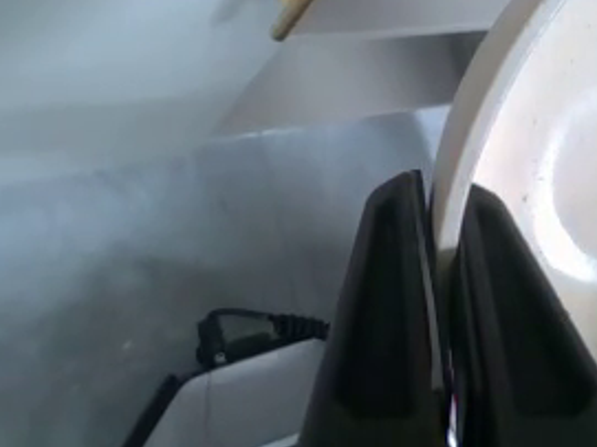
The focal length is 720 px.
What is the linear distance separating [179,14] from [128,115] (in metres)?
0.20

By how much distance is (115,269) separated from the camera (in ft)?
2.94

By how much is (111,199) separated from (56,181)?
0.06 metres

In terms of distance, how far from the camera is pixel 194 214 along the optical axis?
926 millimetres

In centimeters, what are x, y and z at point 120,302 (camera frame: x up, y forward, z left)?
(-9.5, 89.3, 21.1)

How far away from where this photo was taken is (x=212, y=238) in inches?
36.67

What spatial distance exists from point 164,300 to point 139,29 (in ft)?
1.79

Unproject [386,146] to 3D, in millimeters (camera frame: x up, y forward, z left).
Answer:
(109, 1006, -126)

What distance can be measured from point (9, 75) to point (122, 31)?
3.03 inches

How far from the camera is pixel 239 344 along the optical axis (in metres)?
0.74

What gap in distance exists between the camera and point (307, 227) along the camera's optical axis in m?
0.97

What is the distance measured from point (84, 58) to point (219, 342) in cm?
37.4

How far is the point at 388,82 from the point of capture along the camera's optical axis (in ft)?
2.93

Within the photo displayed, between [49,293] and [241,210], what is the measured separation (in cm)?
24.8

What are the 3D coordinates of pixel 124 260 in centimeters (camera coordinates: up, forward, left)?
(-4.5, 89.8, 20.7)

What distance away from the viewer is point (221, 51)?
48.0 cm

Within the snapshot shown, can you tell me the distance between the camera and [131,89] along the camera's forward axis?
1.696 feet

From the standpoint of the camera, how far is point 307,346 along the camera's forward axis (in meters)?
0.73
